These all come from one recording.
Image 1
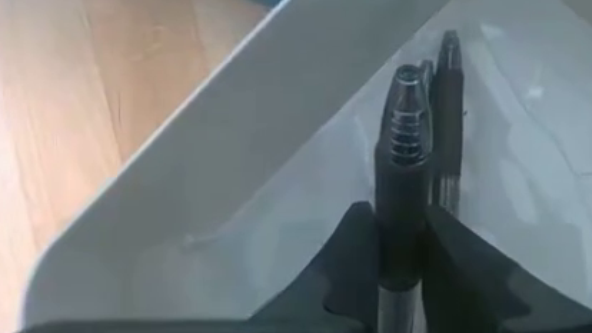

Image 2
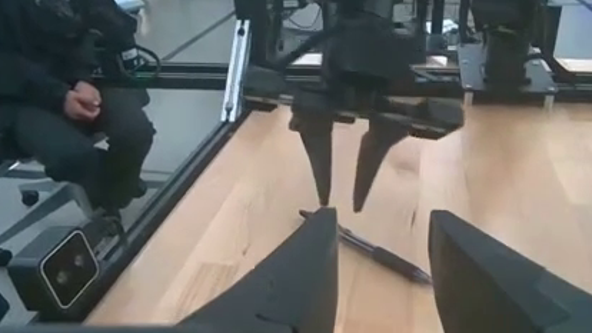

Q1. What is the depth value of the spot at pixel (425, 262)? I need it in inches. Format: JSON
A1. {"answer_in": 14.5}

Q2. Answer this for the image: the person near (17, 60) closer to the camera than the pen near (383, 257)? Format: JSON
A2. {"answer": false}

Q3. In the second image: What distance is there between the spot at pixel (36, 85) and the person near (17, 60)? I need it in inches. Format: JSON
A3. {"answer_in": 3.3}

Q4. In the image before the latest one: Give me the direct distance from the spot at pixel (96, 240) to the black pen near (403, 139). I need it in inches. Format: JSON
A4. {"answer_in": 3.4}

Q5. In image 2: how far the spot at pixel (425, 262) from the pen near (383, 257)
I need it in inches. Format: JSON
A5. {"answer_in": 1.3}

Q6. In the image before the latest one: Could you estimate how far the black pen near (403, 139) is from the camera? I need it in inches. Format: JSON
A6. {"answer_in": 3.2}

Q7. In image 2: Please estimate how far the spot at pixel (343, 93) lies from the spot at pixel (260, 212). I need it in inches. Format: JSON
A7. {"answer_in": 5.9}

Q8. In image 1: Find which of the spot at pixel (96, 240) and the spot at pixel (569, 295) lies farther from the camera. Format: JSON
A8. {"answer": "spot at pixel (569, 295)"}

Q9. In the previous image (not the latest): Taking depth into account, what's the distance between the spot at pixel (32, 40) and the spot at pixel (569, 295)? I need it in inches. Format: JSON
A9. {"answer_in": 9.8}

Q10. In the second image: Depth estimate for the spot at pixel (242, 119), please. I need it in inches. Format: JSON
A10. {"answer_in": 25.4}

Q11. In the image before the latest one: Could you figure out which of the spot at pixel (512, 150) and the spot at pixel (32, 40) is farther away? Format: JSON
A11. {"answer": "spot at pixel (32, 40)"}

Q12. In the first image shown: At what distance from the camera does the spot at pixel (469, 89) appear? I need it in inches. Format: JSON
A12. {"answer_in": 6.8}

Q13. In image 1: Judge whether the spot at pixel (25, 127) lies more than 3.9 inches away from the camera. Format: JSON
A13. {"answer": true}

